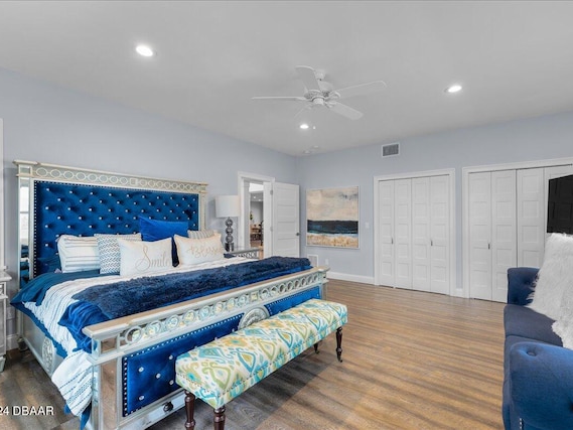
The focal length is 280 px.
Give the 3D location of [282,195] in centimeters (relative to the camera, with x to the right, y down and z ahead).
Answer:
(-7, -39, 580)

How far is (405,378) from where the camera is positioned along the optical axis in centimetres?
221

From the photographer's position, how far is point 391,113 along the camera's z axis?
3.73m

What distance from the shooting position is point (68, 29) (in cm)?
217

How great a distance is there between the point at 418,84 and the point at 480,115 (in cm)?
156

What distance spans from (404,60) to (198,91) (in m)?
2.12

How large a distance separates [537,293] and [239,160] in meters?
4.31

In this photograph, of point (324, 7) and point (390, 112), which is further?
point (390, 112)

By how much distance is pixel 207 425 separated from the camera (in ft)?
5.75

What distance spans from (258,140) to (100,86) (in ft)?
8.23

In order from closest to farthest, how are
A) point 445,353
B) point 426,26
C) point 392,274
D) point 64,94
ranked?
point 426,26 < point 445,353 < point 64,94 < point 392,274

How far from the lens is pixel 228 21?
2051 millimetres

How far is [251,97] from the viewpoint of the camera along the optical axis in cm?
327

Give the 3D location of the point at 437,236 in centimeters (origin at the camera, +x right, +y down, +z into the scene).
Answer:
(253, 35, 467)

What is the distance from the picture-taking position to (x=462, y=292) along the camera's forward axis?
4.45 metres

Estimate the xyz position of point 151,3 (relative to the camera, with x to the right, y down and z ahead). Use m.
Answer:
(-0.88, -1.39, 1.89)

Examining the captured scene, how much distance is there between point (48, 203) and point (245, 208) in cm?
378

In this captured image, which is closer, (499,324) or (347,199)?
(499,324)

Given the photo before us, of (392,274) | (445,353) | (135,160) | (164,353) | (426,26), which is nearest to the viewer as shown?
(164,353)

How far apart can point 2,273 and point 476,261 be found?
577 cm

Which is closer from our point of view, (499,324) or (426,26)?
(426,26)

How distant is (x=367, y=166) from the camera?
17.8 feet

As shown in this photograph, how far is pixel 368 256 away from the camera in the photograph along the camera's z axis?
5457 mm
